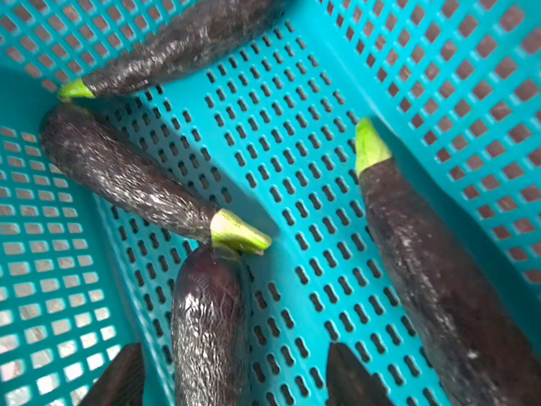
shift to point the fingers at the teal basket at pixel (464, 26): Right: 9 centimeters, up: 8 centimeters
the matt dark vegetable at pixel (210, 294) left-right relation to gripper: Left
forward gap from fingertips along the gripper's axis to the teal basket: 8 centimeters
